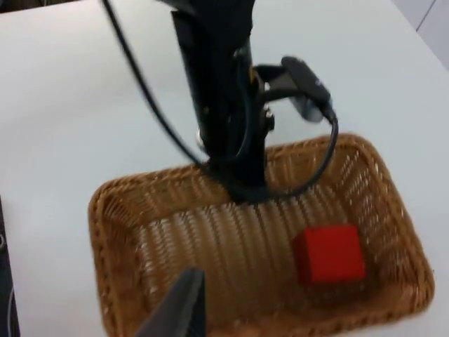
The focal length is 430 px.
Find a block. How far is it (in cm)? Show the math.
Pixel: (327, 255)
Edge pixels: (294, 258), (361, 251)
Apparent span = √((361 − 294)² + (258 − 251)²) = 67 px
Physical span ≈ 7.6 cm
Distance = focal length × physical span / apparent span = 430 × 7.6 / 67 = 48.8 cm
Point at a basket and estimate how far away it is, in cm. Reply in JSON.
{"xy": [159, 224], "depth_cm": 50.9}
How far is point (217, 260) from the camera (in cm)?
49.1
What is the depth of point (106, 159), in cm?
55.7
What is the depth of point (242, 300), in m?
0.47
